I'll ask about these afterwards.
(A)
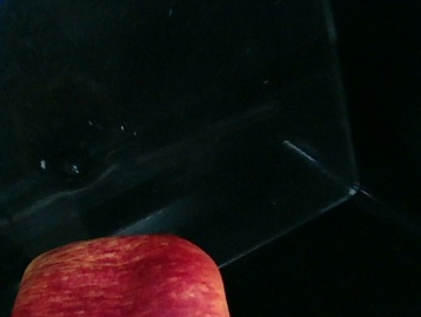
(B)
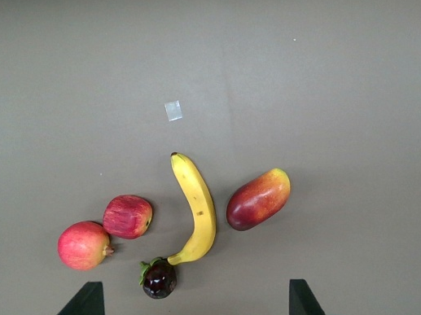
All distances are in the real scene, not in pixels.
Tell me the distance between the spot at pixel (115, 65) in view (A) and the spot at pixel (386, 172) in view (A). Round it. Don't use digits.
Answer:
Seventeen centimetres.
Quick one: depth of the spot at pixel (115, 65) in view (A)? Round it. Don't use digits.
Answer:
Twenty-two centimetres.
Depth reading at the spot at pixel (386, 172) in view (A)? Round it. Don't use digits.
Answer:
Twenty-nine centimetres.
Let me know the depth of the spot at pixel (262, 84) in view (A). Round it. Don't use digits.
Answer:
Twenty-five centimetres.
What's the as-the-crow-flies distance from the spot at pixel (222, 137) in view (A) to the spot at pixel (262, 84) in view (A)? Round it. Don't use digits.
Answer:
Four centimetres.
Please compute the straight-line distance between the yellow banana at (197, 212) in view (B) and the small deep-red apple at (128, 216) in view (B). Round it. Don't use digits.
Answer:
Eleven centimetres.
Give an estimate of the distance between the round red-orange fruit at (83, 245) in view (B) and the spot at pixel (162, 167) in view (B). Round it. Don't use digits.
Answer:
Seventeen centimetres.
